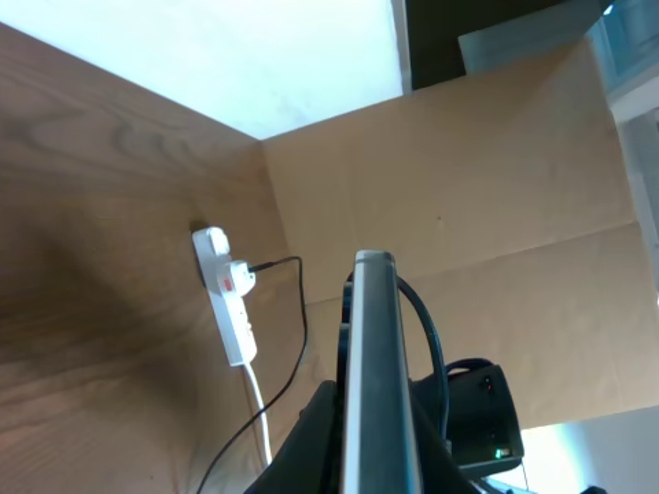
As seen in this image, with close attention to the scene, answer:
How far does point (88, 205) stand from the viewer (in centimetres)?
47.6

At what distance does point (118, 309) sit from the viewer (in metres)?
0.48

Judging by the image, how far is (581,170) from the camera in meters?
0.91

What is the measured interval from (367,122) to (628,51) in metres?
2.82

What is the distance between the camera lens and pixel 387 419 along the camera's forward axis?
0.214 ft

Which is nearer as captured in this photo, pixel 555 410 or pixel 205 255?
pixel 205 255

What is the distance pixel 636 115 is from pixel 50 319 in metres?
3.46

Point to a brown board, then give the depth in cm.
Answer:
(475, 235), 97.9 cm

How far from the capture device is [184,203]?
668 mm

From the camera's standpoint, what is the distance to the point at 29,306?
1.248ft

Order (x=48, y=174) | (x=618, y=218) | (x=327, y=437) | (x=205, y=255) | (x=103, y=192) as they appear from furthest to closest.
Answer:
(x=618, y=218)
(x=205, y=255)
(x=103, y=192)
(x=48, y=174)
(x=327, y=437)

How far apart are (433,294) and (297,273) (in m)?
0.33

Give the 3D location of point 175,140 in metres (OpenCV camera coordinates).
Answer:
(-0.229, -0.159, 0.686)

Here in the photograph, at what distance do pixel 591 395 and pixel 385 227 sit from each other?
592mm

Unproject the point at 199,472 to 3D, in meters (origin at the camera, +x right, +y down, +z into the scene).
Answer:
(-0.151, 0.265, 0.534)

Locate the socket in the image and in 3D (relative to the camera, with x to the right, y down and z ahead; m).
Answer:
(229, 305), at (-0.143, 0.084, 0.661)

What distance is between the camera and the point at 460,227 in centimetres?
98.5

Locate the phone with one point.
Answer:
[371,360]

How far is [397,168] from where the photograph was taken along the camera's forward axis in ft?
3.31

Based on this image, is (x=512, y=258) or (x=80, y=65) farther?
(x=512, y=258)
